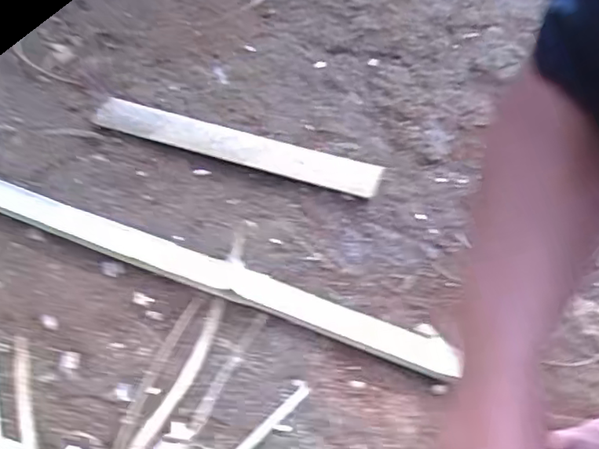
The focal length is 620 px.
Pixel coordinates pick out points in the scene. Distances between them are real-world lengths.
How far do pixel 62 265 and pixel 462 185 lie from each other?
42.6 centimetres

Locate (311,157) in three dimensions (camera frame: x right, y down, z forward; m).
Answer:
(0.013, -0.075, 0.693)

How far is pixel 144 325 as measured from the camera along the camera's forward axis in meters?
0.580

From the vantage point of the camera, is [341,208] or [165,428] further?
[341,208]

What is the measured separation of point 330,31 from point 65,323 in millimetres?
512

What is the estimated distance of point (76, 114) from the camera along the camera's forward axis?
29.11 inches

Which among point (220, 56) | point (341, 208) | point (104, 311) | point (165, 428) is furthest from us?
point (220, 56)

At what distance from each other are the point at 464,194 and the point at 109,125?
1.340 feet

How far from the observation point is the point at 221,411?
0.524 metres

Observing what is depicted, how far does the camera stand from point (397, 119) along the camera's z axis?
0.746m

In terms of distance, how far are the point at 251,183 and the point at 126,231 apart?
14.5 cm

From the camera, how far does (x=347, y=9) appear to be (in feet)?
2.855

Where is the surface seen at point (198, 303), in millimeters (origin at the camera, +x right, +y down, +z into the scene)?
(-96, 75, 591)

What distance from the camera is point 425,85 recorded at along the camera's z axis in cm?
77.5

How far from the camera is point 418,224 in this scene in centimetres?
65.2

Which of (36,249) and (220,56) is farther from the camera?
(220,56)

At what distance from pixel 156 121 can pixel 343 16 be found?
1.038 ft

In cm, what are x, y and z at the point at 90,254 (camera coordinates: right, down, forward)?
(-20.7, 3.0, 61.8)

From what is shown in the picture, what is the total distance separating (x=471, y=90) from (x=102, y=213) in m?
0.465

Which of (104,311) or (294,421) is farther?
(104,311)

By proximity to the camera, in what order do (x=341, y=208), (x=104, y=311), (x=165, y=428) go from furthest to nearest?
1. (x=341, y=208)
2. (x=104, y=311)
3. (x=165, y=428)

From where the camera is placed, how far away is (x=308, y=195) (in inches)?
26.45

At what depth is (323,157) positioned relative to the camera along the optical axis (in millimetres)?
691
